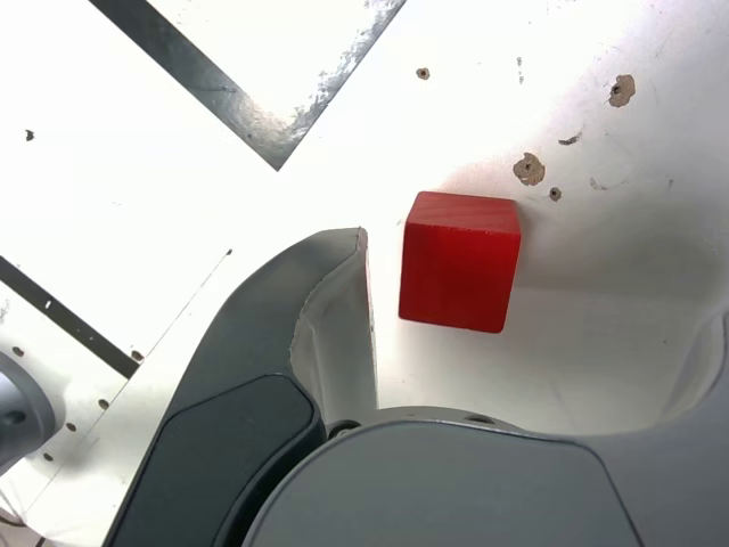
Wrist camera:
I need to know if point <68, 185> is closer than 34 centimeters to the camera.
Yes
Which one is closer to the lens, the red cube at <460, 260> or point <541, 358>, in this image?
The red cube at <460, 260>
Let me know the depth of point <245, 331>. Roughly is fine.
Approx. 9 centimeters
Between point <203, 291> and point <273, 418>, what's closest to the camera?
Point <273, 418>
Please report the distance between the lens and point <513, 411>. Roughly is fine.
Approx. 23 centimeters
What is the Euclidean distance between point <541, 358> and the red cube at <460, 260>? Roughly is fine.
Approx. 9 centimeters
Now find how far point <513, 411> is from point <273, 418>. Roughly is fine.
Approx. 19 centimeters
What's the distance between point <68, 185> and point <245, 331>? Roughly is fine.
Approx. 21 centimeters
